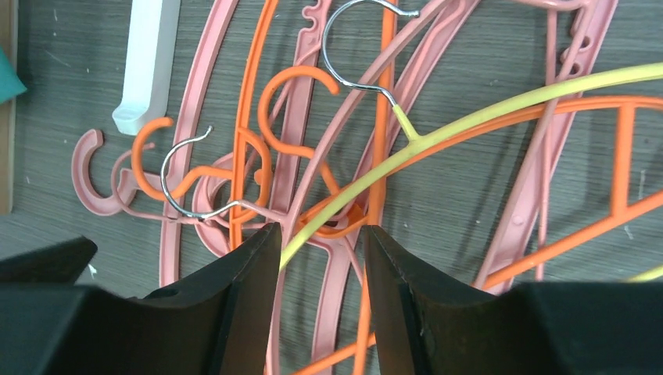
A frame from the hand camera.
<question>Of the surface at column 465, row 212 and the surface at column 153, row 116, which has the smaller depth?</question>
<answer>surface at column 465, row 212</answer>
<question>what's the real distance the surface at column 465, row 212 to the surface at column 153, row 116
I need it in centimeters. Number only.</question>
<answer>24.7</answer>
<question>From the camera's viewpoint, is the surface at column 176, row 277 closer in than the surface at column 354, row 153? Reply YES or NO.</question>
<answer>NO</answer>
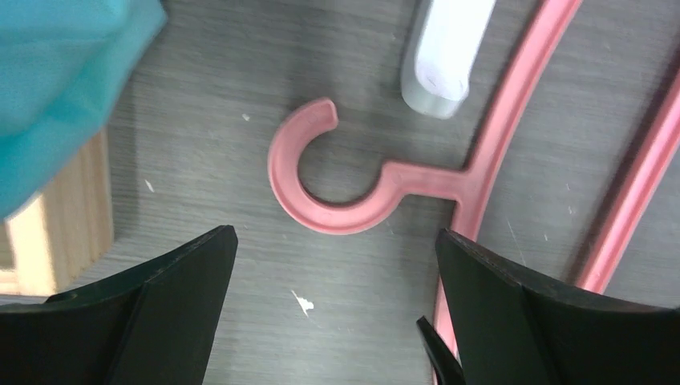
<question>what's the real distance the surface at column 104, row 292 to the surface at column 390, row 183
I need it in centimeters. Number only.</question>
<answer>15.3</answer>
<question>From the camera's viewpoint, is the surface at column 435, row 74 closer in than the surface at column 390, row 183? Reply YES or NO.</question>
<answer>YES</answer>
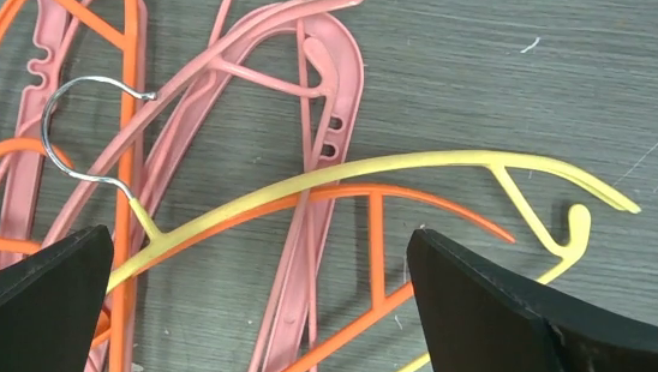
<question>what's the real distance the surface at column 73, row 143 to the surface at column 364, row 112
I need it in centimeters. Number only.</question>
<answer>15.8</answer>
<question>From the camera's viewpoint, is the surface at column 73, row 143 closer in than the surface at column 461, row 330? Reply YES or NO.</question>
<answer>NO</answer>
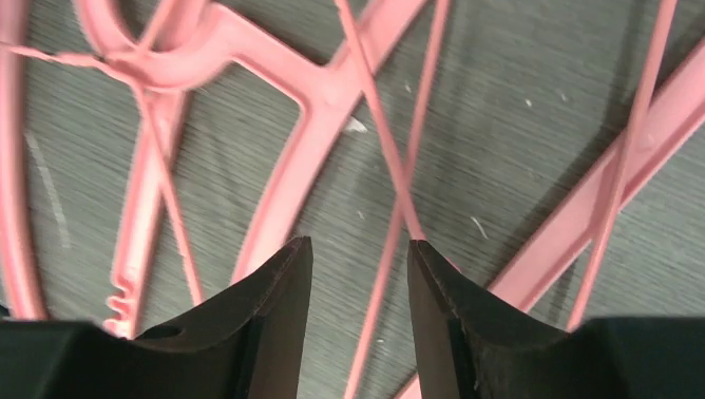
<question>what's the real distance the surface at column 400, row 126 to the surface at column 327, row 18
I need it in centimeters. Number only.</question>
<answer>5.1</answer>
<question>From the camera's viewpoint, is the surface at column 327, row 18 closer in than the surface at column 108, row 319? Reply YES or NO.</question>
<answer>YES</answer>
